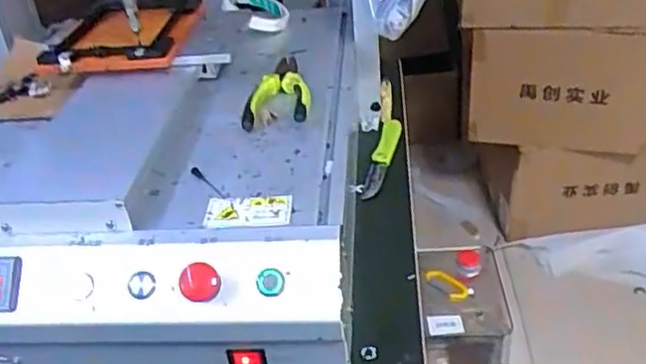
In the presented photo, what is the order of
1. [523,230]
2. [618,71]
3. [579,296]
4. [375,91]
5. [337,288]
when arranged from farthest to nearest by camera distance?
[523,230] > [579,296] > [618,71] > [375,91] > [337,288]

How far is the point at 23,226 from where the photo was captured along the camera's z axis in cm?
52.7

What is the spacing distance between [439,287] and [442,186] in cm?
99.7

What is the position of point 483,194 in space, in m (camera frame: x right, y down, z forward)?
(0.504, 0.040, 2.044)

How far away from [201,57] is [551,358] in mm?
1234

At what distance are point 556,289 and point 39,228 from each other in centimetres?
146.4

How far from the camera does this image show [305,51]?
833mm

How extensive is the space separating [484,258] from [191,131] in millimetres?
828

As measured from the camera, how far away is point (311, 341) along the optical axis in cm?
50.0

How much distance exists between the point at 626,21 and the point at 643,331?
2.421 ft

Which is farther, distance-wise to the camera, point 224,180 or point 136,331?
point 224,180

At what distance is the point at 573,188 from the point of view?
1.746 metres

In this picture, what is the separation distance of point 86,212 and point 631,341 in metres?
1.451

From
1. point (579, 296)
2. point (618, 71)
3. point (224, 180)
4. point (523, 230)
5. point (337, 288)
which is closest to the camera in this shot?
point (337, 288)

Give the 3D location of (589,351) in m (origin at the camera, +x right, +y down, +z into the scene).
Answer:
(0.644, 0.409, 1.577)

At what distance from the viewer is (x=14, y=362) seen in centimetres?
54.3

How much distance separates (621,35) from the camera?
148.9cm

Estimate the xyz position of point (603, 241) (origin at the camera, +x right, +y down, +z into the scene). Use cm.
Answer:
(76.1, 16.1, 177.1)

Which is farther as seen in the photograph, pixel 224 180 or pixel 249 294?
pixel 224 180

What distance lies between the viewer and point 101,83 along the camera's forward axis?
72.6 cm

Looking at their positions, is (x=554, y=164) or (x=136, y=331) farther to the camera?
(x=554, y=164)

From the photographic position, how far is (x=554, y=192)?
1.767 meters

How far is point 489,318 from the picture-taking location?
1.156 m
